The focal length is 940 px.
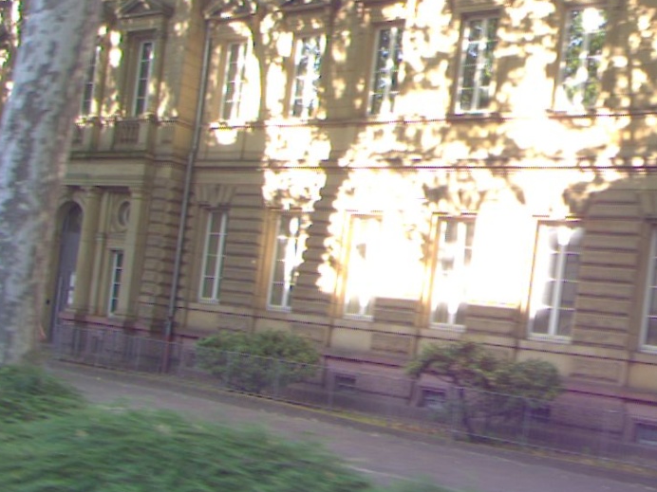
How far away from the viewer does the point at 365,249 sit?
23.0 meters

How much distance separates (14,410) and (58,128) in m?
2.93

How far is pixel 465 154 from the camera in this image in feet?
64.5

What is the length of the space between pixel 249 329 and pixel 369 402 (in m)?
4.35

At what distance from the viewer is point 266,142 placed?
23979mm

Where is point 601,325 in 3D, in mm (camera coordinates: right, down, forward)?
(4947, 1346, 16689)

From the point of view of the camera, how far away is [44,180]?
10.8 m

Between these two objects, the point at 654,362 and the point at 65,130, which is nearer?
the point at 65,130

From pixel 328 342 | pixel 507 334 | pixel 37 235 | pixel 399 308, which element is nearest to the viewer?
pixel 37 235

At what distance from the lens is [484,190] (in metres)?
19.1

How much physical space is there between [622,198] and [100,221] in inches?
593

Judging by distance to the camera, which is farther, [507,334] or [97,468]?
[507,334]

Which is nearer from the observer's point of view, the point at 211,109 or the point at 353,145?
the point at 353,145

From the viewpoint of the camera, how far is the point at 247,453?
23.0 feet

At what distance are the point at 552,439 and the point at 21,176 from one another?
1025cm

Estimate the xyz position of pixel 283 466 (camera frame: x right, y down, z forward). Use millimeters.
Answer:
(-334, 1586, 7132)

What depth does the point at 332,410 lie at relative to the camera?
19999mm

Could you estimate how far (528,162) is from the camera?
18.3 metres

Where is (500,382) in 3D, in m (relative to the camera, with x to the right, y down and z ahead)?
(2.86, 2.20, 15.63)

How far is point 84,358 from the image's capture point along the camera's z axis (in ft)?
86.4

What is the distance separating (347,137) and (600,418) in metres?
8.94

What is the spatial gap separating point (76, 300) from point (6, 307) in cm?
1665

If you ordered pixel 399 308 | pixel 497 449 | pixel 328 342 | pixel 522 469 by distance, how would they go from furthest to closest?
pixel 328 342, pixel 399 308, pixel 497 449, pixel 522 469
